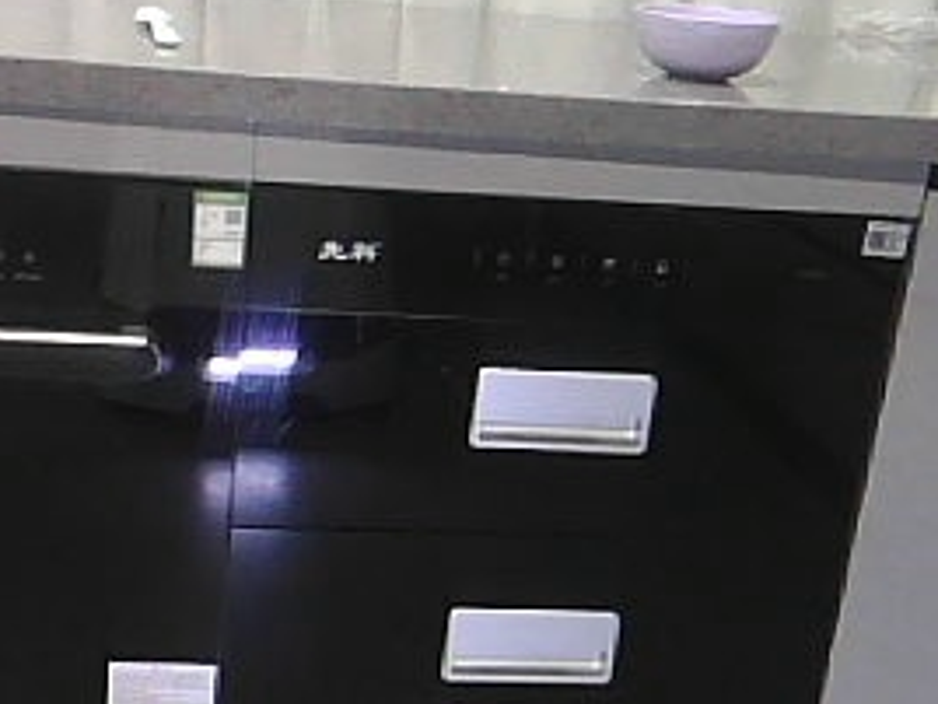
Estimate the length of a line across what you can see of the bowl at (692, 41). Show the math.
Actual size ≈ 11.2 cm
Opposite edges: (639, 37), (768, 49)
Apparent size = √((768 − 639)² + (49 − 37)²) = 130 px
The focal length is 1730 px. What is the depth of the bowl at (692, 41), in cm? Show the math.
Distance from the camera = focal length × actual size ÷ apparent size = 1730 × 11.2 ÷ 130 = 149.0 cm
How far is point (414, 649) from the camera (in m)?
1.601
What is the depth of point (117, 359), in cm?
143.1
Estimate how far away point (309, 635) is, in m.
1.582
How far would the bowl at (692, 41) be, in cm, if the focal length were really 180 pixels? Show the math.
Distance from the camera = focal length × actual size ÷ apparent size = 180 × 11.2 ÷ 130 = 15.5 cm
